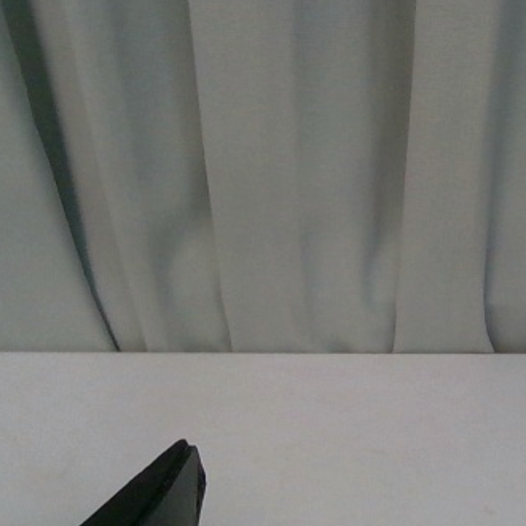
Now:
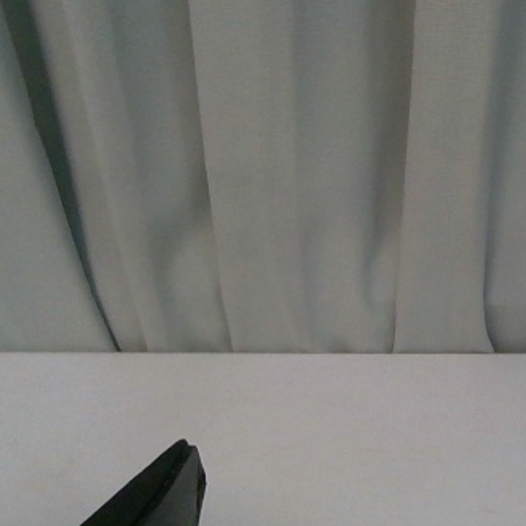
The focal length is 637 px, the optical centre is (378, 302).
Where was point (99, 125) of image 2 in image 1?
[99, 124]
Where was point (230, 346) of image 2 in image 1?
[230, 346]
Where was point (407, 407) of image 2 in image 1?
[407, 407]
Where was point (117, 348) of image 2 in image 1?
[116, 348]
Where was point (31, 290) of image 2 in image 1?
[30, 290]
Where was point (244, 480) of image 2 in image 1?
[244, 480]
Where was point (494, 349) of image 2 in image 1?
[495, 349]
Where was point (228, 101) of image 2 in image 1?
[228, 100]
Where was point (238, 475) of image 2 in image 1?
[237, 475]
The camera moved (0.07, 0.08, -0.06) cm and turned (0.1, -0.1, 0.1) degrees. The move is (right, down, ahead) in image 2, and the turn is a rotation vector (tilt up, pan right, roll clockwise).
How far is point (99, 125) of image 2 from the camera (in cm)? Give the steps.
Match in image 1: (99, 124)
Lens distortion: small
Corrected for the turn = (99, 124) rotated by (-0.1, 0.1, -0.1) degrees = (100, 126)
Parallax in x = 100 - 99 = 1 px, too small to triangulate
Depth by eye ≈ 42.5 cm
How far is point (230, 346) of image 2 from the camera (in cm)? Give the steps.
Match in image 1: (230, 346)
Lens distortion: small
Corrected for the turn = (230, 346) rotated by (-0.1, 0.1, -0.1) degrees = (231, 347)
Parallax in x = 231 - 230 = 1 px, too small to triangulate
Depth by eye ≈ 57.5 cm
